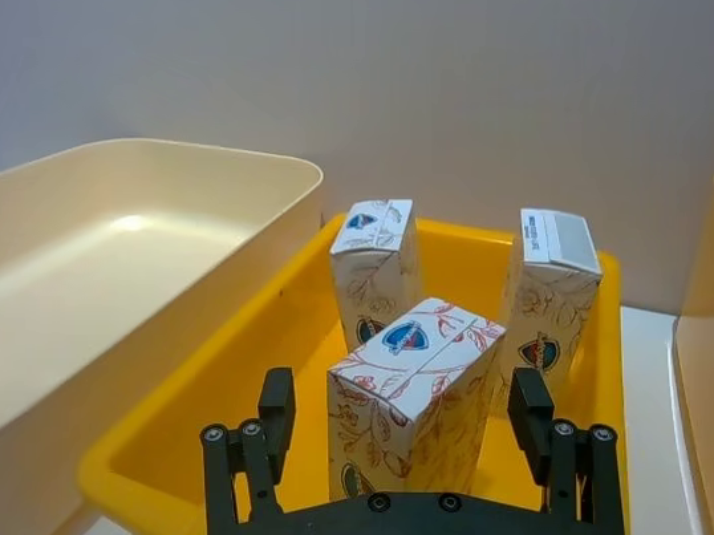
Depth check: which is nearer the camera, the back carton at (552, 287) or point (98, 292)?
the back carton at (552, 287)
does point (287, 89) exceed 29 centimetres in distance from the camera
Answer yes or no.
yes
